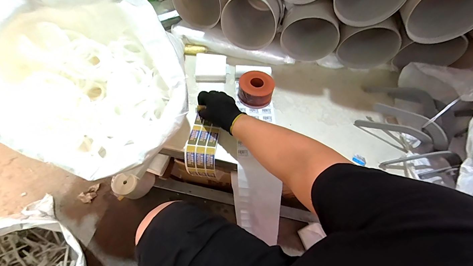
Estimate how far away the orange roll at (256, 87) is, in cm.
60.9
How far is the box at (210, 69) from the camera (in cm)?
65.7
